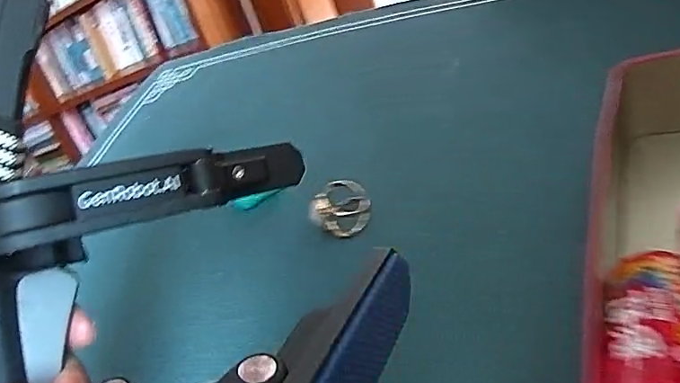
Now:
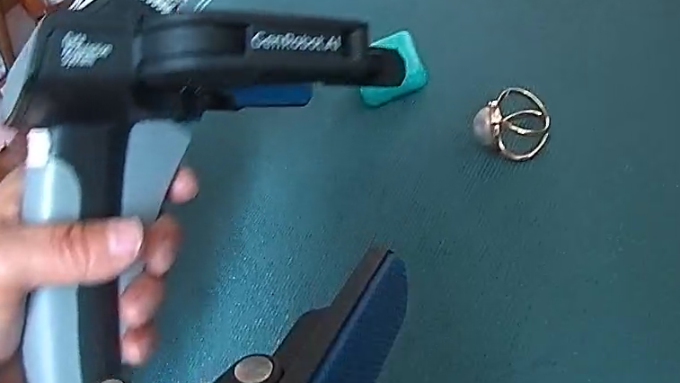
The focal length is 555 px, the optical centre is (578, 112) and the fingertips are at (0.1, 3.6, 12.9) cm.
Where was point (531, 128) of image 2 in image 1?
[354, 210]
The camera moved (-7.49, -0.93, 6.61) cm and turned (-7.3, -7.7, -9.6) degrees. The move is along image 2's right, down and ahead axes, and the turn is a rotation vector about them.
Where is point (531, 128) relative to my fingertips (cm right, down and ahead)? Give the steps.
In image 1: (354, 210)
Lens distortion: too large to triangulate
Estimated depth ≈ 27.6 cm
Right of the camera = (x - centre x) · depth / focal length = (531 - 578) · 27.6 / 555 = -2.3 cm
Down from the camera = (y - centre y) · depth / focal length = (128 - 112) · 27.6 / 555 = 0.8 cm
From the fingertips = (right, down, depth) - fingertips = (-2.3, 0.8, 27.6) - (0.1, 3.6, 12.9) = (-2.4, -2.8, 14.7) cm
Between the fingers? no
